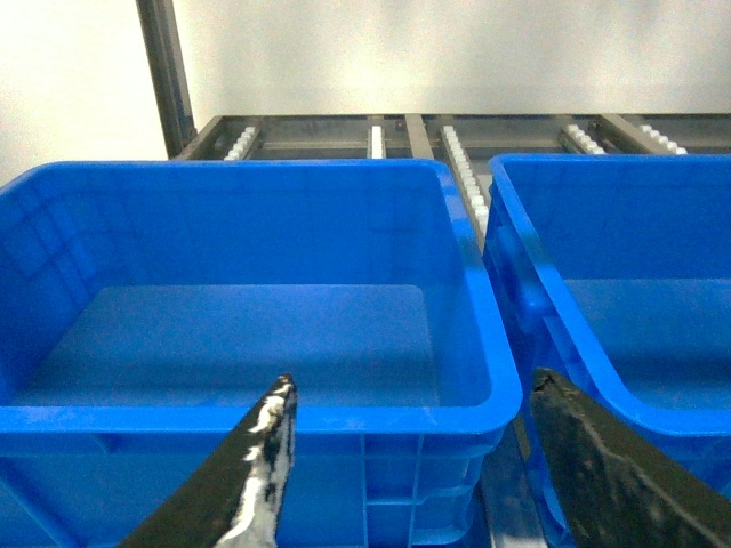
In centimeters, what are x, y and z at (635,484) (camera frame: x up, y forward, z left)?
(-3.0, 7.0, -3.9)

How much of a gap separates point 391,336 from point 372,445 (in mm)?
260

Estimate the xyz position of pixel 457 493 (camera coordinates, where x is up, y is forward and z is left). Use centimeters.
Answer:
(-11.9, 26.6, -4.5)

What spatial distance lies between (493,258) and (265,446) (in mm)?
389

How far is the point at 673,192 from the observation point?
0.493m

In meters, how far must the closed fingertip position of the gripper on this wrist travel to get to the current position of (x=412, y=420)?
0.127

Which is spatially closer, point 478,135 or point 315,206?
point 315,206

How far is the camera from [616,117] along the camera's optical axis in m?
1.038

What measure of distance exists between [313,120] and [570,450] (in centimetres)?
106.5

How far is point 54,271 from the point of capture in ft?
1.568

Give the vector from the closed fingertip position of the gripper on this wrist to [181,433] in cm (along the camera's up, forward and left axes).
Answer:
(-4.5, 11.3, 10.0)

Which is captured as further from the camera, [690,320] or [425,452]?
[690,320]

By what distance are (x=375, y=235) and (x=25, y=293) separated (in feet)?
1.141

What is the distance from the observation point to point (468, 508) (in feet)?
0.986

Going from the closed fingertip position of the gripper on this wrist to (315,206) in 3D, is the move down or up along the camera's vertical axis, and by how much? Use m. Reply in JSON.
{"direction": "up", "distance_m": 0.109}

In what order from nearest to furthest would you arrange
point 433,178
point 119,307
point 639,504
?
point 639,504
point 433,178
point 119,307

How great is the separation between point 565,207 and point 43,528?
514 millimetres

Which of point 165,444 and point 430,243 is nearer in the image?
point 165,444

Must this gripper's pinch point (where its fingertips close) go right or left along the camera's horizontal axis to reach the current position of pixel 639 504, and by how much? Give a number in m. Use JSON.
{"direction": "right", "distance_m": 0.031}

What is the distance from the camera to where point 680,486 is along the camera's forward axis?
0.223 ft

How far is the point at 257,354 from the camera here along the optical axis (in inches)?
18.77

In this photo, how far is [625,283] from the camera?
1.836 feet

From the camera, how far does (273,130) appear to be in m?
1.058

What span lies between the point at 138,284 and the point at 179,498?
0.553 meters

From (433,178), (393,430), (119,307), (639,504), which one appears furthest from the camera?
(119,307)

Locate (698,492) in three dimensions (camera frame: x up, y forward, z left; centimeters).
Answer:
(-3.0, 6.8, -4.7)

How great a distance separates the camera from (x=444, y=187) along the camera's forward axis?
426mm
